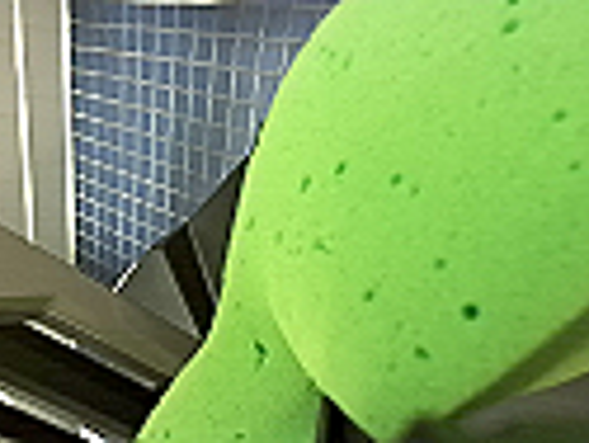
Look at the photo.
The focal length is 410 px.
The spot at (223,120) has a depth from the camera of 75.7 cm.
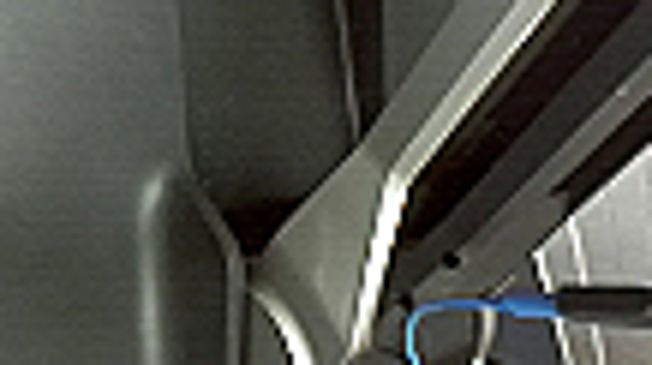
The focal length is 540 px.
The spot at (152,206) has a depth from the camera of 29.2 cm.
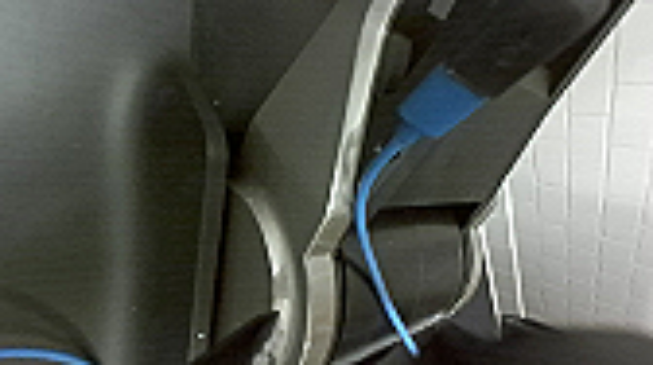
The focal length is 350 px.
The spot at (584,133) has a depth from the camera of 82.8 cm.
